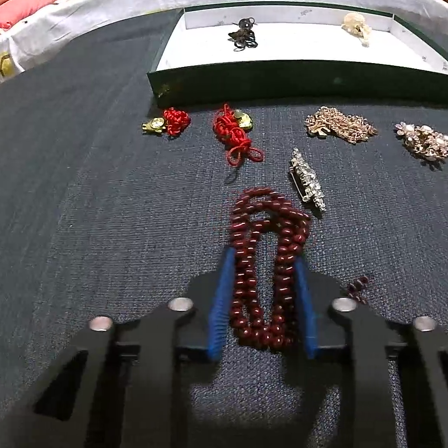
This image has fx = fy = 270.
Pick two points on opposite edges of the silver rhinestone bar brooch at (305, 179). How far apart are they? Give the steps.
Physical size ~ 4.2 cm
Opposite edges: (292, 150), (320, 212)
Apparent size = sqrt((320 - 292)**2 + (212 - 150)**2) = 68 px
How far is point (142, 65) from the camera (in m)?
0.259
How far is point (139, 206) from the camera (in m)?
0.147
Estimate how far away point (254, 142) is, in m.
0.181
